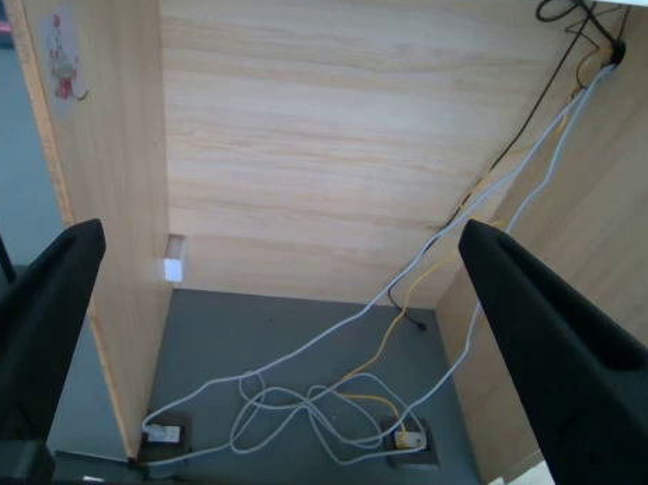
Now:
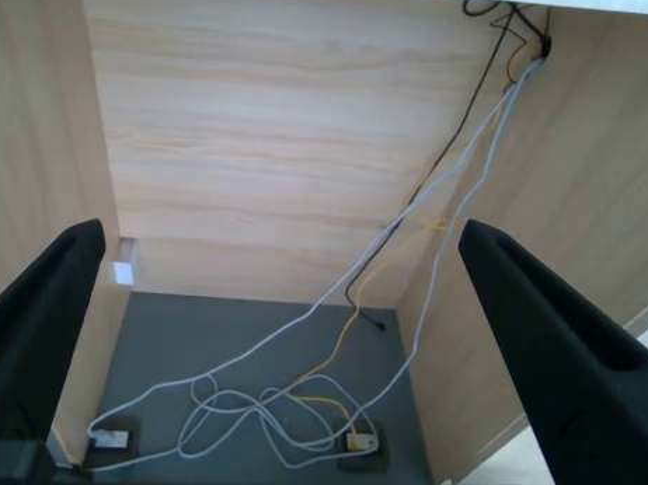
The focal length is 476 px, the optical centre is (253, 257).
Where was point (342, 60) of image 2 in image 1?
[411, 63]
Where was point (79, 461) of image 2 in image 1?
[134, 455]
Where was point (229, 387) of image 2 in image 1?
[276, 384]
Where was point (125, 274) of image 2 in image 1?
[175, 271]
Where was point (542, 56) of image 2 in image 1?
[613, 62]
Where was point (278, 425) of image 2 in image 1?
[327, 422]
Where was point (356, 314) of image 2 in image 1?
[402, 314]
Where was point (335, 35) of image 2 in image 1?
[407, 38]
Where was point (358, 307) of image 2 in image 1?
[404, 307]
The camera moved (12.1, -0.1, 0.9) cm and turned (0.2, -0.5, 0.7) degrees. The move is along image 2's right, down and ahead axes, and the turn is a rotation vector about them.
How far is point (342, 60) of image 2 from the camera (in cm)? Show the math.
In image 1: (411, 63)
Lens distortion: small
With the camera's turn undone = (411, 63) rotated by (-0.2, 0.5, -0.7) degrees = (413, 62)
Disparity in x = 413 - 342 = 71 px
Pixels from centre = 413 - 253 = 160 px
Depth = (focal length * move right - pixels from centre * move ahead) / disparity = (476 * 12.1 - 160 * 0.9) / 71 = (5759.6 - 144) / 71 = 5615.6 / 71 = 79.1 cm
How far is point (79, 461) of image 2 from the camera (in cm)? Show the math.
In image 1: (134, 455)
Lens distortion: small
With the camera's turn undone = (134, 455) rotated by (-0.2, 0.5, -0.7) degrees = (141, 458)
Disparity in x = 141 - 79 = 62 px
Pixels from centre = 141 - 253 = -112 px
Depth = (focal length * move right - pixels from centre * move ahead) / disparity = (476 * 12.1 - (-112) * 0.9) / 62 = (5759.6 - (-100.8)) / 62 = 5860.4 / 62 = 94.5 cm
